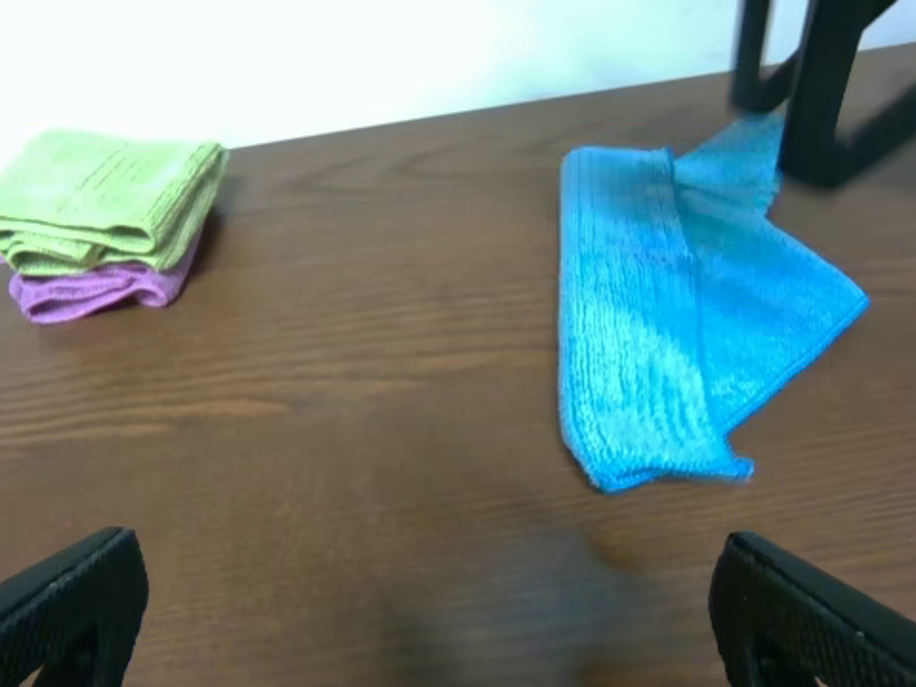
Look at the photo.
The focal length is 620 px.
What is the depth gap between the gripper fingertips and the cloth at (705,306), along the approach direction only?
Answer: about 24.0 cm
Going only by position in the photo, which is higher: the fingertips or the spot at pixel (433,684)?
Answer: the fingertips
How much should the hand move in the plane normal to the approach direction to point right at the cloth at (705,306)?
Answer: right 15.3 cm, down 5.7 cm
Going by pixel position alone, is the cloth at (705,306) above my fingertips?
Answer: yes
